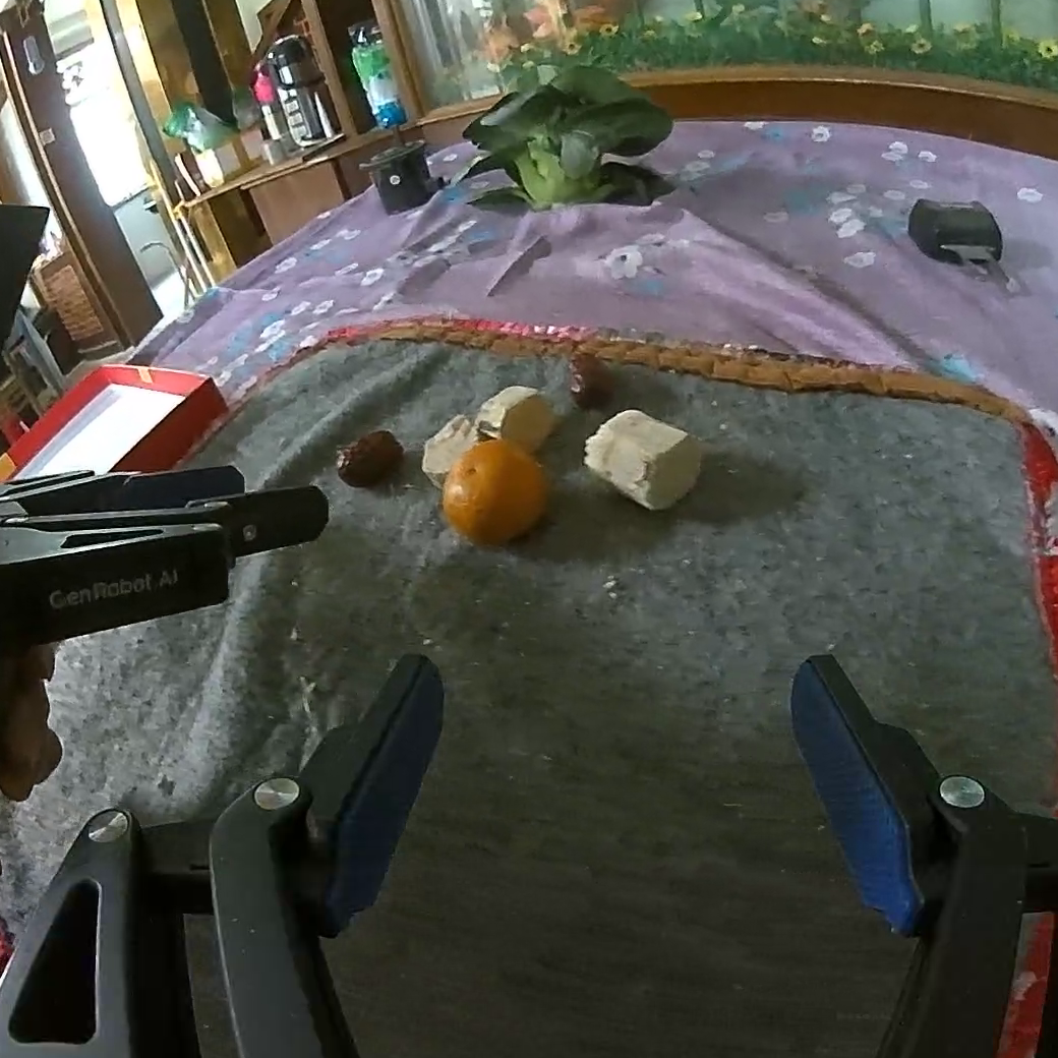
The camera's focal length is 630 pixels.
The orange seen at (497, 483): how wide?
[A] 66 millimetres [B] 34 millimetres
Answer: [B] 34 millimetres
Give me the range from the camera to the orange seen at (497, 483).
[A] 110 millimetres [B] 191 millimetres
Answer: [B] 191 millimetres
